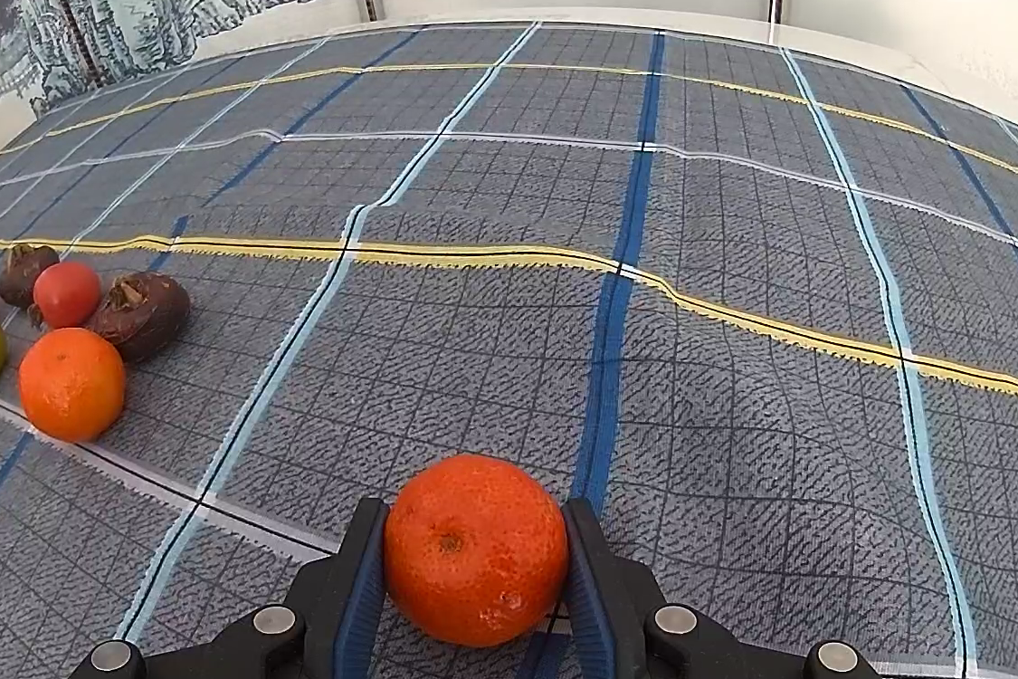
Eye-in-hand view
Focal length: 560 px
Query: Planning a pinch grasp: is the orange located at x=477, y=554 narrower than the 0.019 metres finger gap? Write 1 for yes and 0 for no.
Result: 0
Query: What is the true 3D distance from the dark fruit located at x=140, y=317 to the orange located at x=477, y=554, in m? Reply in plain English.
Result: Around 0.153 metres, point to point.
Query: Is the dark fruit located at x=140, y=317 farther from the camera than the orange located at x=477, y=554, or is it the other way around? Reply in plain English.
Result: I think the dark fruit.
